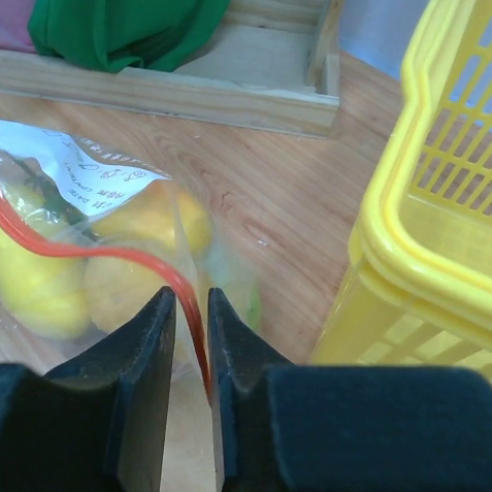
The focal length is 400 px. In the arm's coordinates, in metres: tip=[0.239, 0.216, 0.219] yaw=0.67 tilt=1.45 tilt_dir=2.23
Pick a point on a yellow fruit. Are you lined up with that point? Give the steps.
Yellow fruit: at (38, 288)
Spot straight below the gripper: (183, 410)
Gap right in the image ≈ -0.074 m
Gap up in the image ≈ 0.026 m
Image right, in the arm's axes = (cos(yaw), sin(yaw)) = (cos(0.67), sin(0.67)) = (0.784, 0.621)
Image up, in the arm's axes = (-sin(yaw), cos(yaw)) = (-0.621, 0.784)
Move = gap right × image right + gap up × image up = -0.074 × (0.784, 0.621) + 0.026 × (-0.621, 0.784) = (-0.074, -0.026) m
Goal = tip + move = (0.239, 0.216) + (-0.074, -0.026) = (0.165, 0.190) m
Distance to move = √((-0.074)² + (-0.026)²) = 0.078 m
Lined up (within 0.02 m)? 0.078 ≥ 0.02, so no
